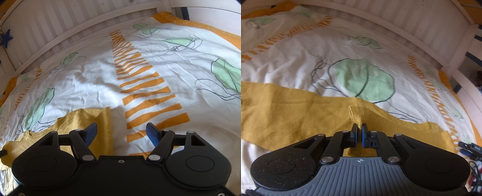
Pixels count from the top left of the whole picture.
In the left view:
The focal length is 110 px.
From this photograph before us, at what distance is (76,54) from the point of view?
2.432 feet

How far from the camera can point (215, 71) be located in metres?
0.185

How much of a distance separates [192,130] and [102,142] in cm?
13.4

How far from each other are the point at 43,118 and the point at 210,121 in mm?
424

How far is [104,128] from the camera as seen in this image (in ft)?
0.599

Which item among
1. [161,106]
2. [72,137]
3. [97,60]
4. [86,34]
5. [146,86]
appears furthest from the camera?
[86,34]

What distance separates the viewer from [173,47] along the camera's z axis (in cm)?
32.1

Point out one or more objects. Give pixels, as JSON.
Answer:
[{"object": "blue star", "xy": [6, 38]}]

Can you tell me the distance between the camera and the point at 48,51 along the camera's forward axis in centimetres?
93.0

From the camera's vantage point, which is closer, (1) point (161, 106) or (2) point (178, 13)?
(1) point (161, 106)

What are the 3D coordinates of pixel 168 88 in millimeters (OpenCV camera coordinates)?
(91, -20, 207)

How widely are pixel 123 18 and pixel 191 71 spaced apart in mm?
950

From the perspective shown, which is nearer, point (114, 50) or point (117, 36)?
point (114, 50)

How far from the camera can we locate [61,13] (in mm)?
724

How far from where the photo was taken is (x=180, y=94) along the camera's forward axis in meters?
0.185

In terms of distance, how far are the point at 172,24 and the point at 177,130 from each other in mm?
673

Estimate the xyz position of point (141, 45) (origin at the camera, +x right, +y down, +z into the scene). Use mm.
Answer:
(82, -223, 424)

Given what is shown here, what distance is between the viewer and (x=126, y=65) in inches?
13.81
